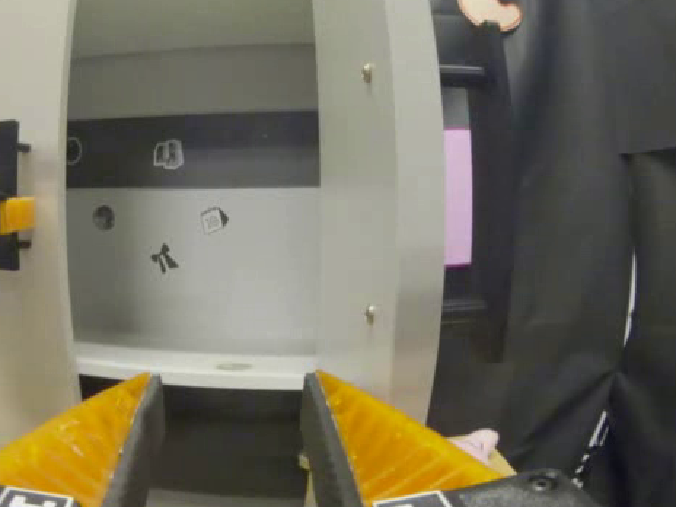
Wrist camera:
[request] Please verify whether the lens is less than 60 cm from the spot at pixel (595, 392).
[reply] no
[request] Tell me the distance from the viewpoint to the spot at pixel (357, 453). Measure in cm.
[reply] ~10.8 cm
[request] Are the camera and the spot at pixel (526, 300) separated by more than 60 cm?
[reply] yes
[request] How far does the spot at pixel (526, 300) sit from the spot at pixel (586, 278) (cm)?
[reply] ~16.8 cm
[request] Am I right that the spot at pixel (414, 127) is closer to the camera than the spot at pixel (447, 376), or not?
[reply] yes
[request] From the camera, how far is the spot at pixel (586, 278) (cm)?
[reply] ~99.9 cm
